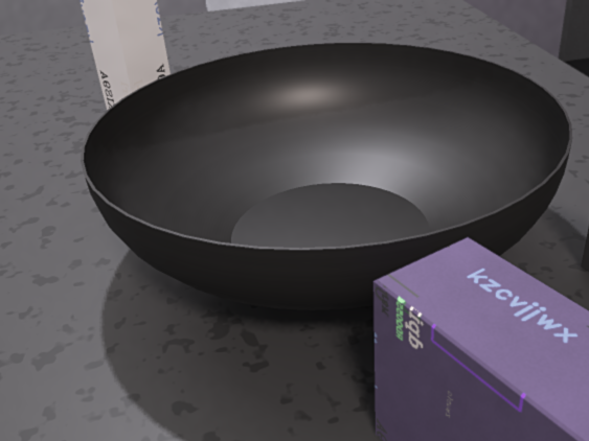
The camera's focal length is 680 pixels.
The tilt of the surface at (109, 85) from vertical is 0°.
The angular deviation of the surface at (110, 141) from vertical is 11°.
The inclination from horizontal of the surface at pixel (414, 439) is 90°.
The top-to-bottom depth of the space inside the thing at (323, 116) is 67 mm.
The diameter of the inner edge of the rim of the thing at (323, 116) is 231 mm.
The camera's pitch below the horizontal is 32°.
